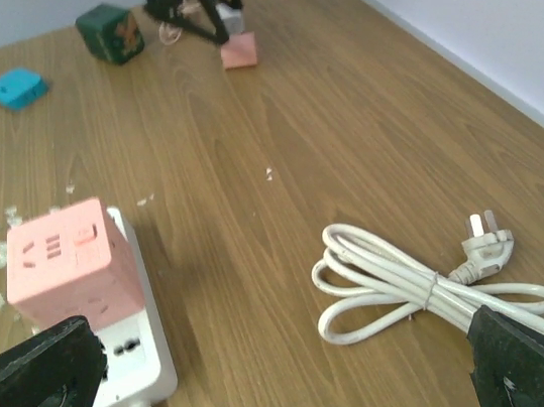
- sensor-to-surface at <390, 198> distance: 0.345 m
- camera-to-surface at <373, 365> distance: 0.262 m
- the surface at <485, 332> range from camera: 0.086 m
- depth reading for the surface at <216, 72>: 0.502 m
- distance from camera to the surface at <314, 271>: 0.297 m
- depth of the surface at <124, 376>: 0.247 m
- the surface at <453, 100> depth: 0.416 m
